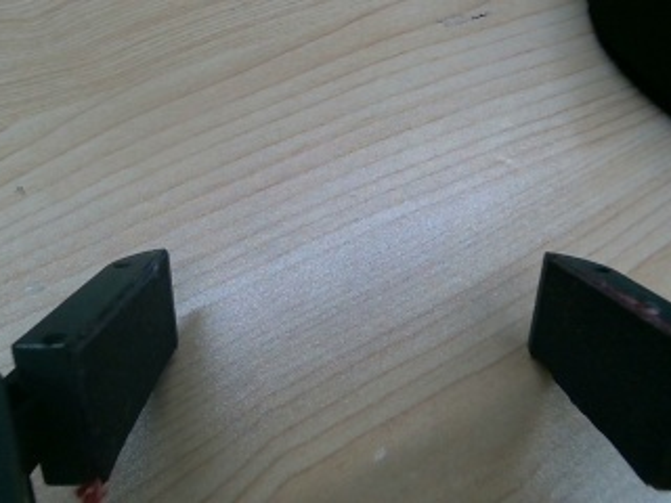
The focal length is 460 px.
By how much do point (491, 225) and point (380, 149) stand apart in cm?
3.7

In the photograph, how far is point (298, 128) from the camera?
0.132m

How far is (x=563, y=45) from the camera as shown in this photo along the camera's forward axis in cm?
15.5

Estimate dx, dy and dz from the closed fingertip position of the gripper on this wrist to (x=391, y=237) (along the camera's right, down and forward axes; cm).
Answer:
(1.1, -1.1, 0.3)

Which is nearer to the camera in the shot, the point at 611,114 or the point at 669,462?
the point at 669,462

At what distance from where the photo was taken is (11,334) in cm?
9.9

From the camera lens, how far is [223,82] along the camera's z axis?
0.455 feet

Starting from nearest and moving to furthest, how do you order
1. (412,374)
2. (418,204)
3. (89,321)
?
(89,321), (412,374), (418,204)

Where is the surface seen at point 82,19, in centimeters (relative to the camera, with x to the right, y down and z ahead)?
(-8.6, -7.9, 14.9)

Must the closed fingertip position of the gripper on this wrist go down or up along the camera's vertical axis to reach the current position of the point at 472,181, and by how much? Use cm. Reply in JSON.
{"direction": "up", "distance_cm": 2.7}

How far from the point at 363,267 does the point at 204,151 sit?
0.056 meters

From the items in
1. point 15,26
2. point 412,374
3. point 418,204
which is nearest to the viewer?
point 412,374

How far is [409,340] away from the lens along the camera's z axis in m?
0.105

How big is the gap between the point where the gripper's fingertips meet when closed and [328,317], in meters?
0.012

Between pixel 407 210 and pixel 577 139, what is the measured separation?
0.058m

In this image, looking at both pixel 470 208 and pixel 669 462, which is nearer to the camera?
pixel 669 462

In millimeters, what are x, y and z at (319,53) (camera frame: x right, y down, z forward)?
(-5, -64, 147)

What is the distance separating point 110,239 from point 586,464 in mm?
119

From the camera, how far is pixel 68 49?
142 millimetres

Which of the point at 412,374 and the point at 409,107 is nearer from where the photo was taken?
the point at 412,374

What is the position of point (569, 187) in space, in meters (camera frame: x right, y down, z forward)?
(0.064, -0.017, 0.127)

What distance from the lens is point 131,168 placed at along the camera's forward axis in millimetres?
122

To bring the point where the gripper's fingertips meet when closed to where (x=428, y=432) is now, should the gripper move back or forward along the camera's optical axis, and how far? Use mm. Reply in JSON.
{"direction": "back", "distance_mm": 18}

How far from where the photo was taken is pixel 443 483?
0.092m

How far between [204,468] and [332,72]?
116 mm

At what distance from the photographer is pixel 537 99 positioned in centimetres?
14.2

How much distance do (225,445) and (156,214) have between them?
2.36 inches
